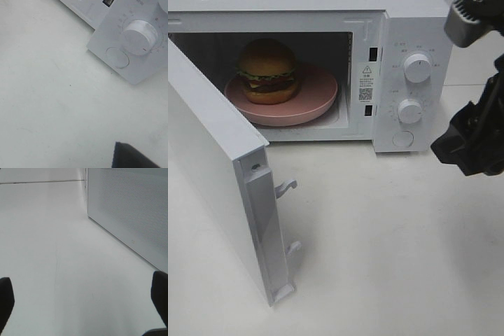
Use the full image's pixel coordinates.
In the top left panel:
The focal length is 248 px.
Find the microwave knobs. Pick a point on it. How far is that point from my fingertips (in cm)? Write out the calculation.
Where the fingertips would meet: pixel (48, 161), depth ~ 12.0 cm
Microwave knobs: pixel (140, 34), depth ~ 27.4 cm
Forward = object depth - fingertip depth = 27.4 - 12.0 = 15.4 cm
Right of the fingertips ~ 10.1 cm
Down from the fingertips ~ -10.0 cm
Straight-line distance = sqrt(forward**2 + right**2 + down**2) = sqrt(15.4**2 + 10.1**2 + (-10.0)**2) = 21.0 cm
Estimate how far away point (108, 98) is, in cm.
38.4
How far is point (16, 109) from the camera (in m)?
0.35
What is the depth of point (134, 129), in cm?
37.6
